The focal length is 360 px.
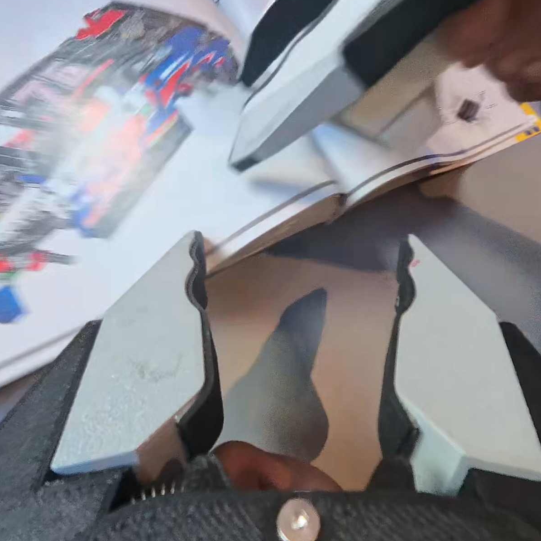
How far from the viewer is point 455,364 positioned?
75 mm

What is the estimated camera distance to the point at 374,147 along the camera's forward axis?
7.61 inches

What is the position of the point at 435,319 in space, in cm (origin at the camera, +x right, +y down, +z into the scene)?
(4.1, 1.2, 8.6)

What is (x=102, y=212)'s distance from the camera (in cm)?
15.1

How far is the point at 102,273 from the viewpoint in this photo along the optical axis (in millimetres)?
144

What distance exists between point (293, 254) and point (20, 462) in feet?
0.479

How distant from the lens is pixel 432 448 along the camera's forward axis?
63 mm

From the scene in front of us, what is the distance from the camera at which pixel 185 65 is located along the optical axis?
0.176 metres

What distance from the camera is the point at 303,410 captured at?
16.5 centimetres

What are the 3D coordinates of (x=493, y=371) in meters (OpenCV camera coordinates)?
(0.047, 0.021, 0.072)

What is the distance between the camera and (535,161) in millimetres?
285

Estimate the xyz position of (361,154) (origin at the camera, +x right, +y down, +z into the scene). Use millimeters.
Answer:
(50, -62, 190)

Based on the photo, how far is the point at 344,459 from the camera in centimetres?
16.0
